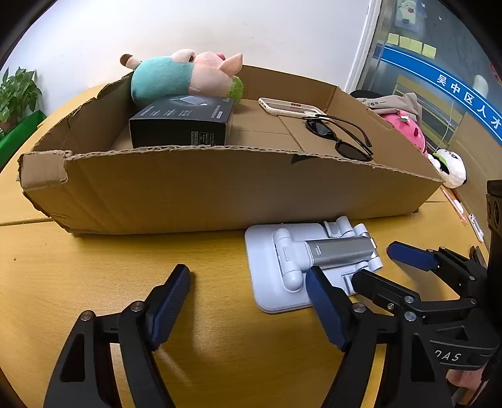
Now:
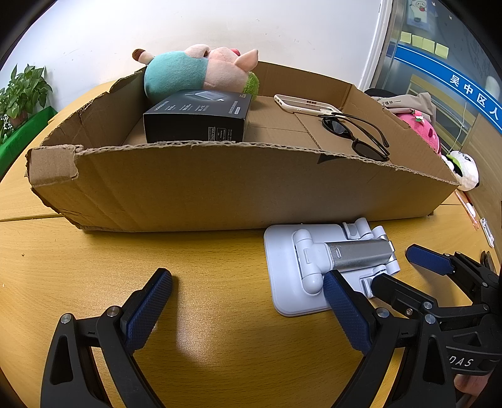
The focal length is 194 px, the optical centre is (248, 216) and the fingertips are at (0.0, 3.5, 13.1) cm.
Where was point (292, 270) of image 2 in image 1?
[273, 268]
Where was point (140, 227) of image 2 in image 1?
[126, 229]
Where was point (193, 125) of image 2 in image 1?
[177, 130]
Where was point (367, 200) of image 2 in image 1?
[347, 198]
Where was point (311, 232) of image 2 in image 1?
[291, 231]
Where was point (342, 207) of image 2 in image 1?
[322, 206]
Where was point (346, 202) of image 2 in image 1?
[326, 201]
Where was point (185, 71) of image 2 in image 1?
[171, 76]
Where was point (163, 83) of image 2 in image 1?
[149, 88]
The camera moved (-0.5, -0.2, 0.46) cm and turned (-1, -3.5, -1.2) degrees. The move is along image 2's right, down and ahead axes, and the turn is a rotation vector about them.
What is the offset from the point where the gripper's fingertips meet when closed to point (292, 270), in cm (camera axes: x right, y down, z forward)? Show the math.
Same point in image 1: (273, 268)
Lens distortion: small
Without the rotation = (273, 268) rotated by (1, 3.5, 1.2) degrees = (284, 266)
Shift in x = 284 - 292 = -8 px, too small to triangulate
Depth ~ 11.2 cm
Right of the camera ~ 2.7 cm
Down from the camera ~ 3.3 cm
From the fingertips = (right, down, depth) - fingertips = (2.7, 3.3, 11.2) - (0.0, 3.5, 13.1) = (2.7, -0.2, -1.9) cm
Would the fingertips close on that exact spot? maybe
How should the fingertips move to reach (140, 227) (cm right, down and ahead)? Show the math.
Same point in image 1: (126, 229)
Lens distortion: too large to triangulate
Depth ~ 11.7 cm
Right of the camera ~ -7.3 cm
Down from the camera ~ 0.7 cm
From the fingertips = (right, down, depth) - fingertips = (-7.3, 0.7, 11.7) - (0.0, 3.5, 13.1) = (-7.3, -2.8, -1.4) cm
Would the fingertips close on that exact spot? no
